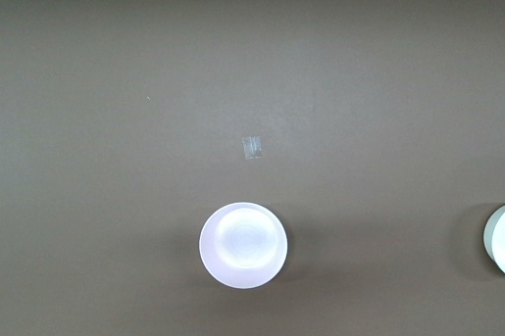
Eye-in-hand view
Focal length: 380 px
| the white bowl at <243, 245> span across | 12.2 cm |
